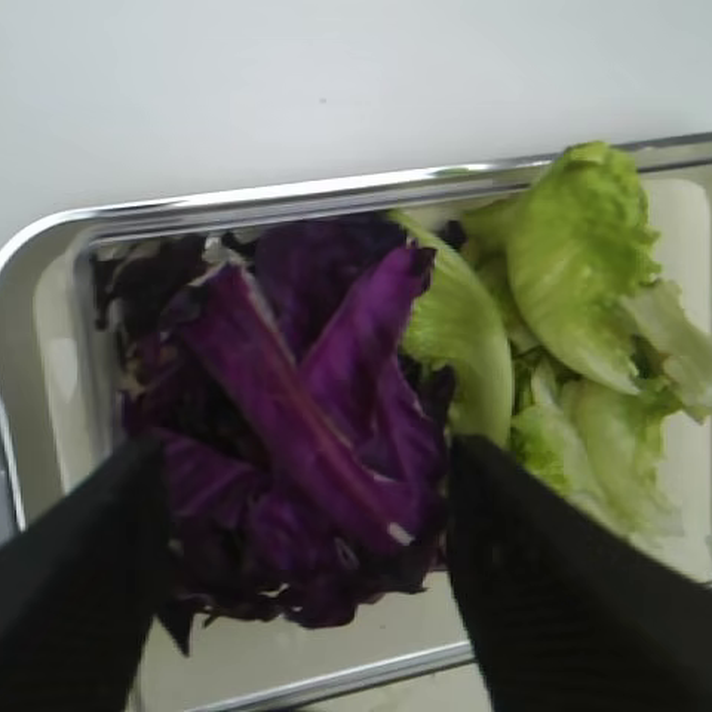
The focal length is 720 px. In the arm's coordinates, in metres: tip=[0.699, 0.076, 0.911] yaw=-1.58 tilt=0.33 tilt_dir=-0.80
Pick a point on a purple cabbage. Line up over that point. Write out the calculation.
Purple cabbage: pixel (303, 371)
Spot straight below the gripper: (238, 388)
Gap right in the image ≈ 0.019 m
Gap up in the image ≈ 0.002 m
Image right, in the arm's axes = (cos(yaw), sin(yaw)) = (cos(-1.58), sin(-1.58)) = (-0.009, -1.000)
Image up, in the arm's axes = (-sin(yaw), cos(yaw)) = (1.000, -0.009)
Move = gap right * image right + gap up * image up = 0.019 * (-0.009, -1.000) + 0.002 * (1.000, -0.009) = (0.002, -0.019) m
New position = tip + move = (0.699, 0.076) + (0.002, -0.019) = (0.701, 0.057) m
Length of the move = sqrt(0.002^2 + (-0.019)^2) = 0.019 m
Lined up to begin with (within 0.02 m)? 0.019 < 0.02, so yes
